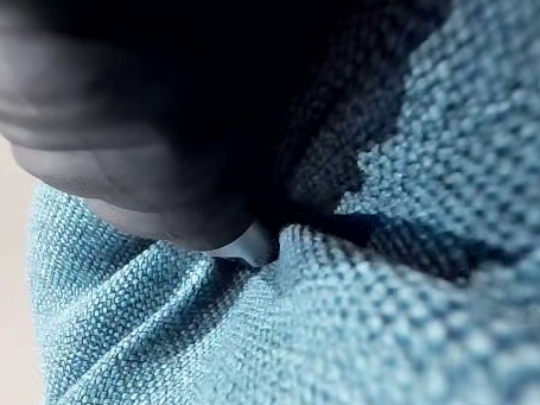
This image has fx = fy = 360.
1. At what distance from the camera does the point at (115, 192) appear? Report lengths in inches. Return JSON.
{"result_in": 2.9}
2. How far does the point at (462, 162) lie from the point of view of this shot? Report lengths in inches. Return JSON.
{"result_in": 2.2}
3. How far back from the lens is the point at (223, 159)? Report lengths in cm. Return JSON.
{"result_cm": 7.1}
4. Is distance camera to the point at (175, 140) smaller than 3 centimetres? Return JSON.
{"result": false}
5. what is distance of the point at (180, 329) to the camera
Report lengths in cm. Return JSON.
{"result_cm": 9.0}
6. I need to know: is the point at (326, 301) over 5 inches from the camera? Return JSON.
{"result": false}
